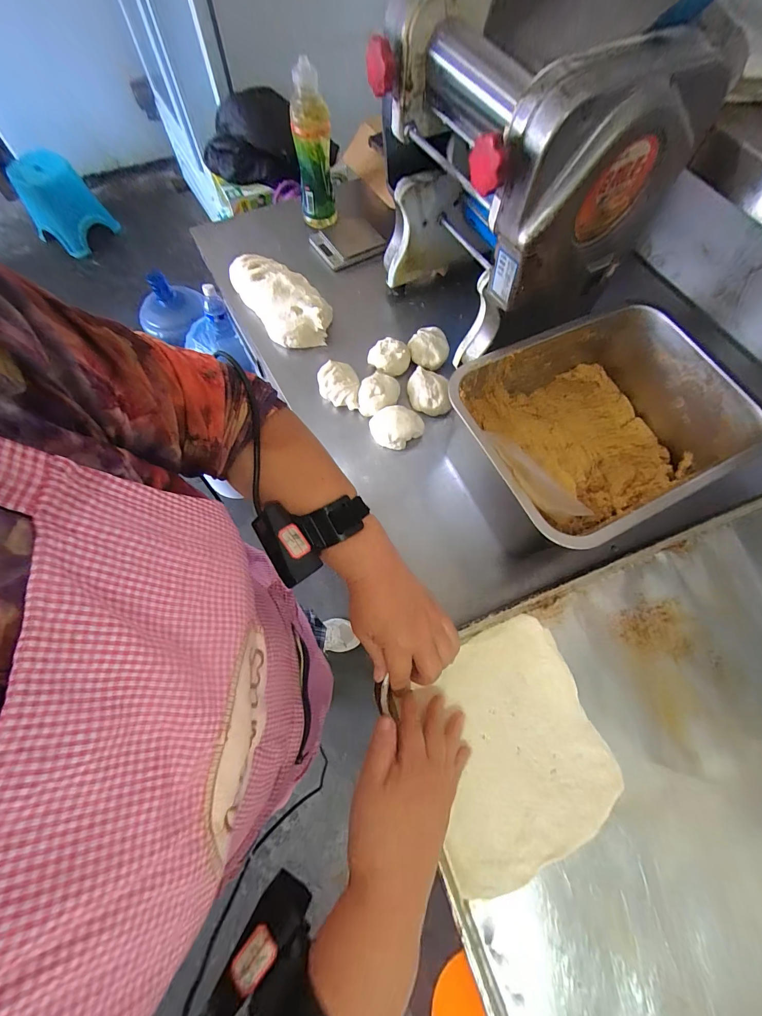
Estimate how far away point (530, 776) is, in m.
0.356
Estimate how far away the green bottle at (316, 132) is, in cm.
65.9
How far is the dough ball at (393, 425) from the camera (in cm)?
58.5
